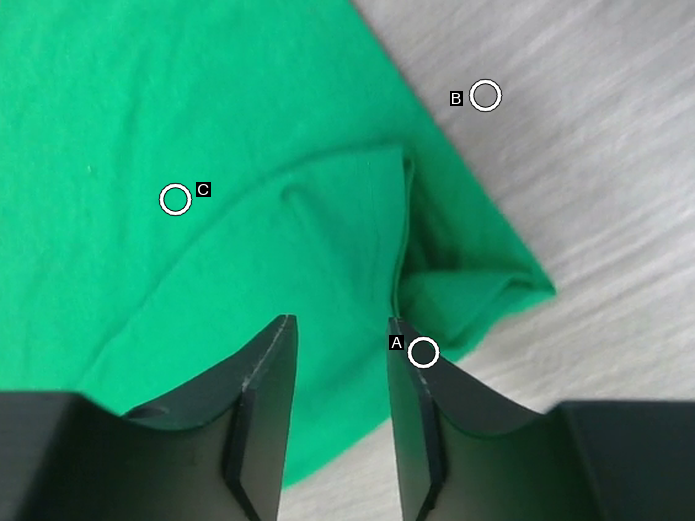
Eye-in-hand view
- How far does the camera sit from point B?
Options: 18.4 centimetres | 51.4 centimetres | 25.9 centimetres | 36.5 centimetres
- 18.4 centimetres
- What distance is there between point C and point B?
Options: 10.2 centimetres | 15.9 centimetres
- 15.9 centimetres
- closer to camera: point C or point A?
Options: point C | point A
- point A
